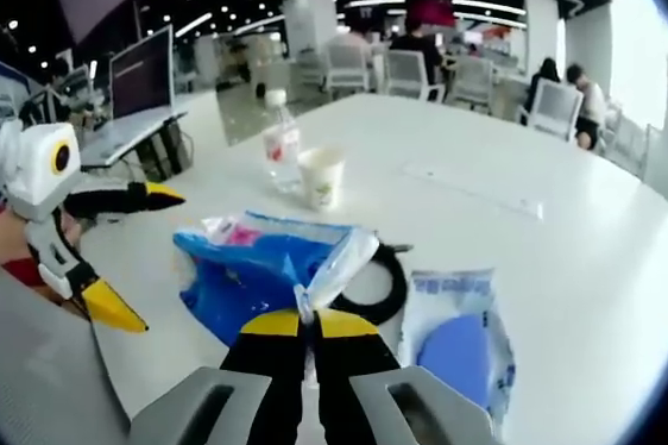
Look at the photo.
Judging from the image, the cup at (317, 185) is about 9.7 cm long.
Width-wise, the cup at (317, 185) comes in at 5.9 cm.
The bottle at (283, 137) and the cup at (317, 185) are 9.7 cm apart.
